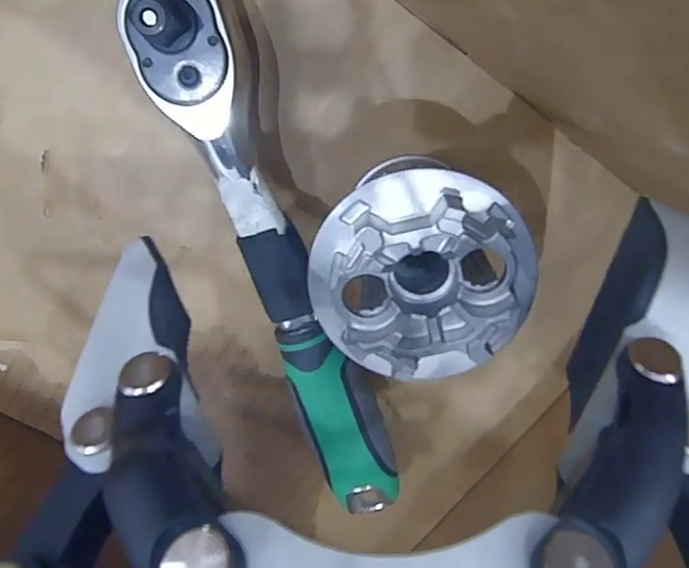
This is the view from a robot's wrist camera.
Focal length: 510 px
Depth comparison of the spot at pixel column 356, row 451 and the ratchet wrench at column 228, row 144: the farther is the spot at pixel column 356, row 451.
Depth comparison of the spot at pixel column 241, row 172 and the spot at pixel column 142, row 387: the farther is the spot at pixel column 241, row 172.
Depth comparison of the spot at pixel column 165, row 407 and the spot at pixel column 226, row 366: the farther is the spot at pixel column 226, row 366.
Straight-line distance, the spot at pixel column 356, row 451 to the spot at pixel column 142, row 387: 0.126 meters.
